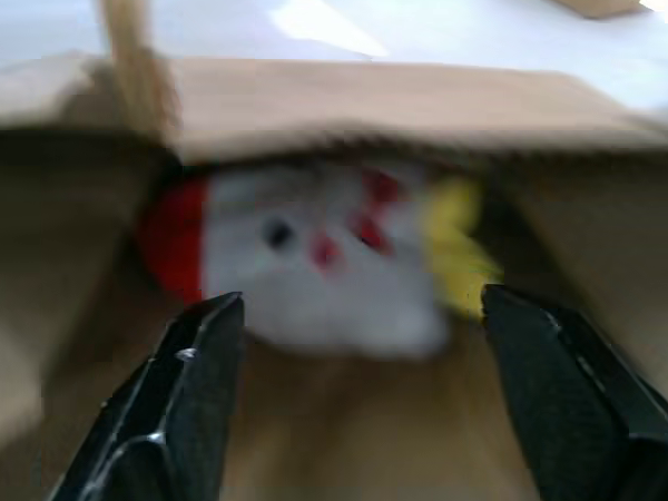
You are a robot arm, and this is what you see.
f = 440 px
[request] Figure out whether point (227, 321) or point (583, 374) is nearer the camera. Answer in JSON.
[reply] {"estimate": "point (583, 374)"}
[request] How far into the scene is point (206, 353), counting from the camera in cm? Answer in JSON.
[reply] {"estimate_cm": 7.3}
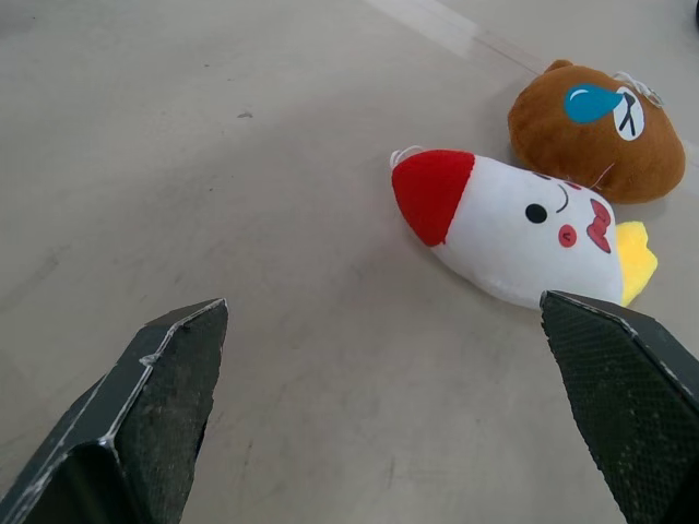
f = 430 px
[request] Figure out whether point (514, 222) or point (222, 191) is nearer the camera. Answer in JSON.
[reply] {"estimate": "point (514, 222)"}
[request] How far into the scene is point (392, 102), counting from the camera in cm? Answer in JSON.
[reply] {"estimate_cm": 27.5}
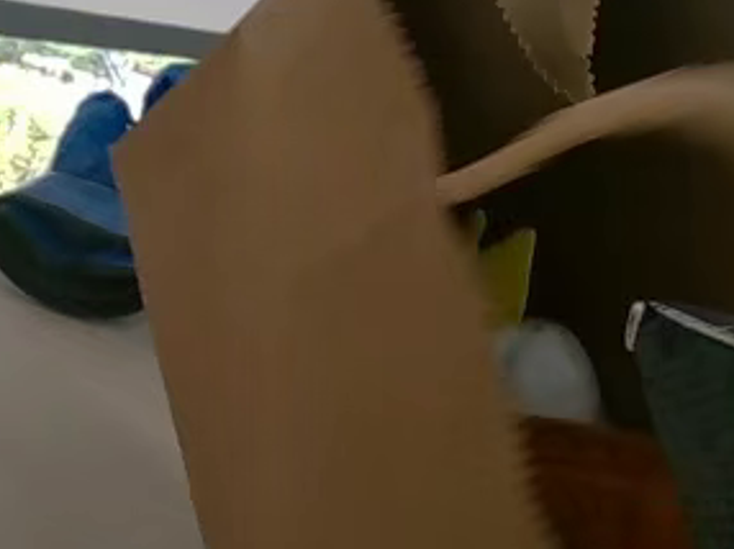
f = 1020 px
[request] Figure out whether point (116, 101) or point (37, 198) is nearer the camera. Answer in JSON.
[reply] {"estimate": "point (37, 198)"}
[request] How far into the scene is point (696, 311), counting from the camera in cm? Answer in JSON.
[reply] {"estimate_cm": 10.4}
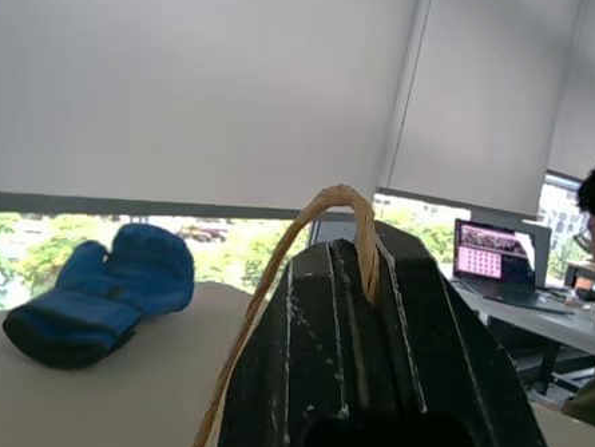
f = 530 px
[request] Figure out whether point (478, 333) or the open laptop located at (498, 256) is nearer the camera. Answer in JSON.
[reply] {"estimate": "point (478, 333)"}
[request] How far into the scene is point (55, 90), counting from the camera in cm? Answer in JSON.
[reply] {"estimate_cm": 80.2}
